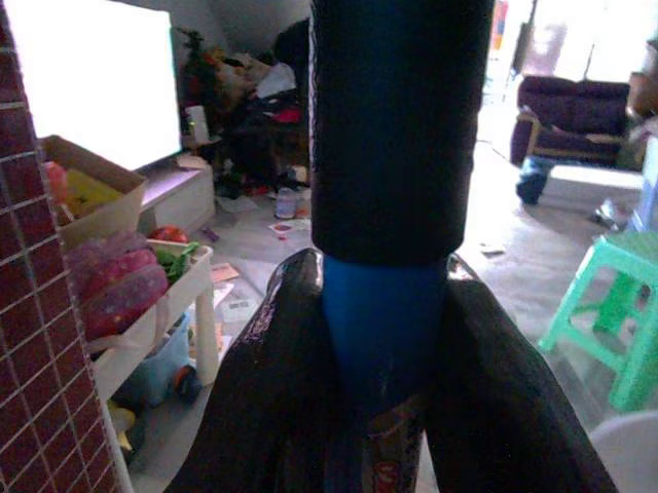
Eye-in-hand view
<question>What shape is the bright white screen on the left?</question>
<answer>The screen is rectangular.</answer>
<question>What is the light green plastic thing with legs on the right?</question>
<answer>A plastic stool</answer>
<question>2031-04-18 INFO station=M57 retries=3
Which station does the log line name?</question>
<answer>M57</answer>
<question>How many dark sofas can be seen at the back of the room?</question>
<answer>There is one dark sofa.</answer>
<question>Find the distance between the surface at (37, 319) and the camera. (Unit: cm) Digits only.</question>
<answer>47.6</answer>
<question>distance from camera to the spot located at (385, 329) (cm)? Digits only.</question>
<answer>6.3</answer>
